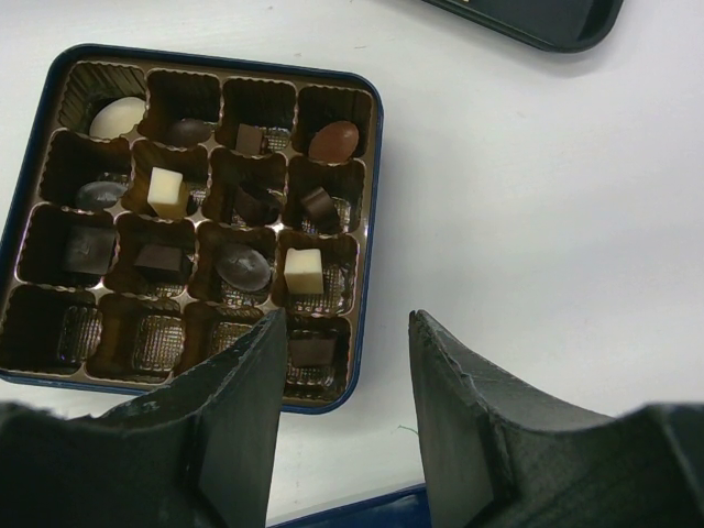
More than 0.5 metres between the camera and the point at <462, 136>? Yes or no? no
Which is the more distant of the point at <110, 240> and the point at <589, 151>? the point at <589, 151>
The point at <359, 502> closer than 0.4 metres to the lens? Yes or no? yes
